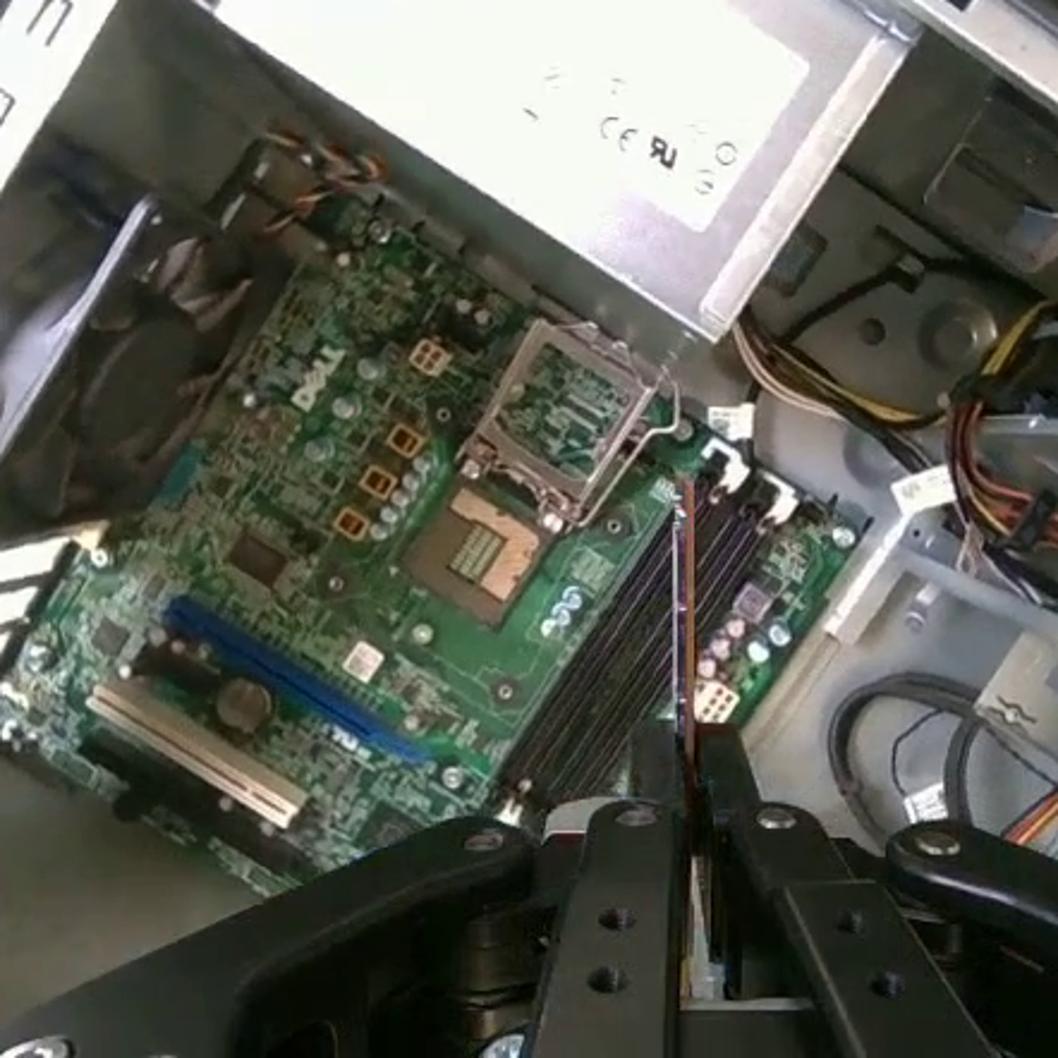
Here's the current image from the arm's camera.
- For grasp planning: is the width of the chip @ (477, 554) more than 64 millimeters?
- no
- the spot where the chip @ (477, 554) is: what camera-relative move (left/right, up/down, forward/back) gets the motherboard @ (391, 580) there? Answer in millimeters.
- right by 33 millimeters / up by 10 millimeters / back by 1 millimeter
